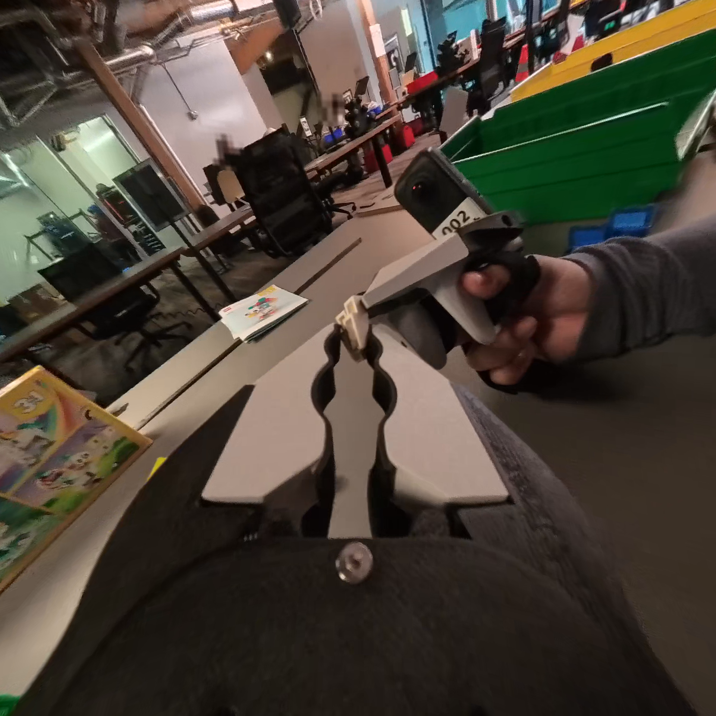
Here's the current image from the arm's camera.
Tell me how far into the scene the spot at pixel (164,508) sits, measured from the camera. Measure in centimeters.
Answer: 6.2 centimeters
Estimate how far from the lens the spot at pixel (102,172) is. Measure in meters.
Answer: 4.696 meters
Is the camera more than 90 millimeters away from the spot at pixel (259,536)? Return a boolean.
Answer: false
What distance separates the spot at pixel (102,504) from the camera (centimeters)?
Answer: 33.8 centimeters
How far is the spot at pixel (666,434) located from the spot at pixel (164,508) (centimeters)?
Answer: 24.0 centimeters
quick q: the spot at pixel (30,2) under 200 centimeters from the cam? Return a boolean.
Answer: false
